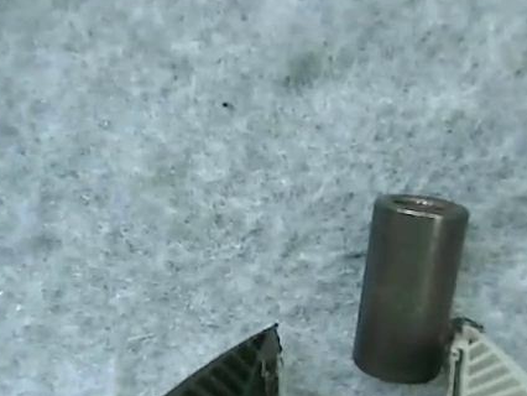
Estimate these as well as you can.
**Question:** Tell me the width of the lone upright sleeve seen at <410, 290> in the real world. Roughly is fine.
**Answer:** 21 mm

**Question:** The lone upright sleeve seen at <410, 290>: how long?
a: 86 mm b: 43 mm c: 61 mm
**Answer:** b

